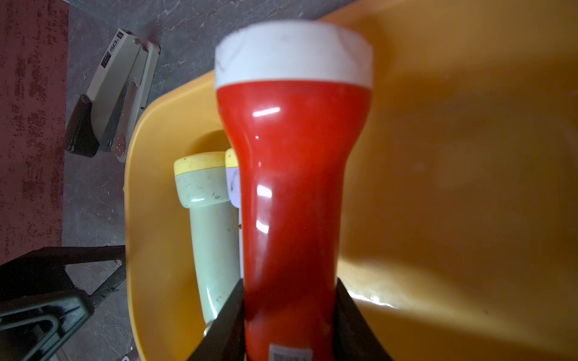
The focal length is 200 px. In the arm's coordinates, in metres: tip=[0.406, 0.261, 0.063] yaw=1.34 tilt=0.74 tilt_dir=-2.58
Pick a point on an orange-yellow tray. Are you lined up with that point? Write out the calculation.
Orange-yellow tray: pixel (458, 271)
Going straight down, the gripper lands at: (286, 292)
Gap right in the image ~ 0.068 m
Gap up in the image ~ 0.009 m
Image right, in the arm's axes = (cos(yaw), sin(yaw)) = (cos(1.34), sin(1.34)) = (0.229, 0.973)
Image up, in the arm's axes = (-sin(yaw), cos(yaw)) = (-0.973, 0.229)
Move = gap right * image right + gap up * image up = 0.068 * (0.229, 0.973) + 0.009 * (-0.973, 0.229) = (0.007, 0.068) m
Goal = tip + move = (0.406, 0.261) + (0.007, 0.068) = (0.413, 0.329) m
Length of the move = sqrt(0.007**2 + 0.068**2) = 0.068 m
Lined up (within 0.02 m)? 0.068 >= 0.02, so no
